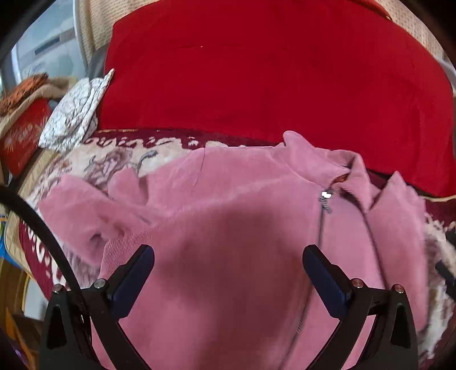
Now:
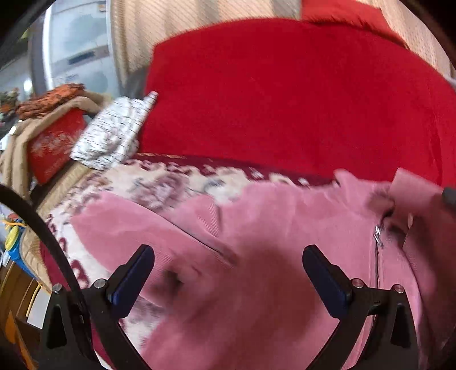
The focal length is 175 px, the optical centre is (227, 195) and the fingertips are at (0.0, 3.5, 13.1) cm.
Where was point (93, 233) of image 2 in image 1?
[53, 214]
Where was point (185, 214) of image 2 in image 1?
[111, 186]
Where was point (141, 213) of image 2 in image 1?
[86, 191]
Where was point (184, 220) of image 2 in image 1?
[112, 192]
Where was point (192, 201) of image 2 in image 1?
[116, 175]
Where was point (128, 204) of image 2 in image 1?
[80, 183]
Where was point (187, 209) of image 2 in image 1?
[112, 182]
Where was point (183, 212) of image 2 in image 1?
[111, 185]
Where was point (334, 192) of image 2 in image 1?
[277, 153]
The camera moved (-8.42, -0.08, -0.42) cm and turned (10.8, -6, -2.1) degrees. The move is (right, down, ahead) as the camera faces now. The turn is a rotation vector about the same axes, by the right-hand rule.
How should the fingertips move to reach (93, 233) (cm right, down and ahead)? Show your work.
In image 1: (53, 214)
Lens distortion: too large to triangulate
Estimated depth ~ 23.7 cm
Right of the camera ~ -23.7 cm
Down from the camera ~ 6.9 cm
Offset = (right, down, depth) - fingertips = (-23.7, 6.9, 23.7) - (0.0, 3.5, 13.1) = (-23.7, 3.4, 10.6) cm
Between the fingers? no
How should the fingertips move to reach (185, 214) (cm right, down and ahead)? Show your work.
In image 1: (111, 186)
Lens distortion: too large to triangulate
Estimated depth ~ 20.6 cm
Right of the camera ~ -5.1 cm
Down from the camera ~ 2.3 cm
Offset = (right, down, depth) - fingertips = (-5.1, 2.3, 20.6) - (0.0, 3.5, 13.1) = (-5.1, -1.2, 7.5) cm
Between the fingers? no
